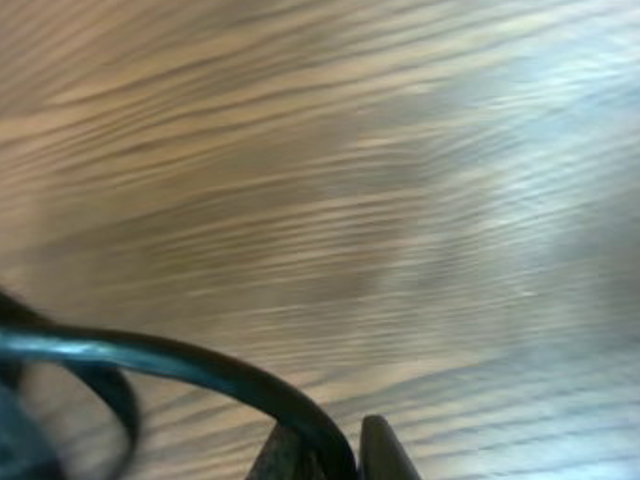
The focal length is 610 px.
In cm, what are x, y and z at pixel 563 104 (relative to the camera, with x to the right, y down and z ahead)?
(9.1, -5.0, 22.0)

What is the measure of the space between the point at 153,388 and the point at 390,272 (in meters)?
0.154

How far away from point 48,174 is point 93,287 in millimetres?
67

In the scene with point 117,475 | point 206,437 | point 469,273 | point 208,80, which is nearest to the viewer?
point 469,273

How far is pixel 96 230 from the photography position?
1.091ft

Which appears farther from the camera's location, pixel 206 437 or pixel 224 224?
pixel 206 437

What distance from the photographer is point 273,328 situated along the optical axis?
0.293 m

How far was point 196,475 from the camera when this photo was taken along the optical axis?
329mm

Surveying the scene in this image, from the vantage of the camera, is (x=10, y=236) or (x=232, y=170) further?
(x=10, y=236)

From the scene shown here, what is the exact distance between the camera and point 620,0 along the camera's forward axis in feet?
0.677

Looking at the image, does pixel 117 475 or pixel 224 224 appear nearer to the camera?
pixel 224 224

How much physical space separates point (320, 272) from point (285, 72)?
3.54 inches

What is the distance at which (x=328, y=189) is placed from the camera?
26.8cm

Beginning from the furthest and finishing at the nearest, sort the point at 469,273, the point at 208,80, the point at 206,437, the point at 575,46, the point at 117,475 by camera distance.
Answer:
the point at 117,475 → the point at 206,437 → the point at 208,80 → the point at 469,273 → the point at 575,46

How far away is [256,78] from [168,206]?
81 mm

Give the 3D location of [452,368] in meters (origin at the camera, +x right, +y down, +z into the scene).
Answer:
(0.056, 0.054, 0.256)

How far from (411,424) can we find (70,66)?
0.813 ft

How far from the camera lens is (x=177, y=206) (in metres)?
0.306

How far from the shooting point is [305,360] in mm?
288

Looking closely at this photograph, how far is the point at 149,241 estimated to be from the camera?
0.317 meters

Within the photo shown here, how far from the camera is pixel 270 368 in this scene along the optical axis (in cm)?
29.7

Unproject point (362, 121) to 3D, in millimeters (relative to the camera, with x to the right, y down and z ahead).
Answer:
(18, -50, 256)

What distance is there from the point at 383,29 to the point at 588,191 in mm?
103
